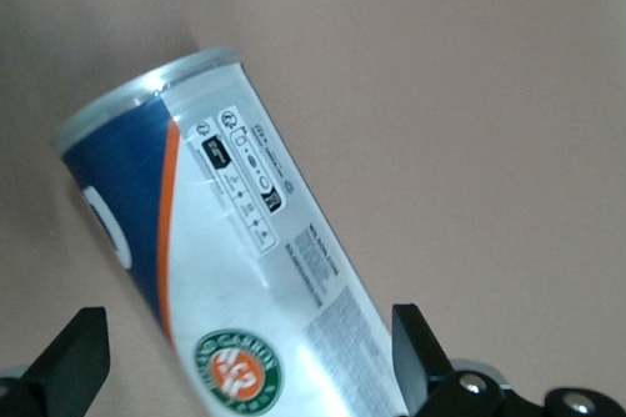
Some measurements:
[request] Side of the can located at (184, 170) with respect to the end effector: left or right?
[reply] Should be left.
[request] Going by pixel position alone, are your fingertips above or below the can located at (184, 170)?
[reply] In the picture, the fingertips are below the can located at (184, 170).
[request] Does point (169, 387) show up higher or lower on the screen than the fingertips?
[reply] Point (169, 387) is lower in the shot.
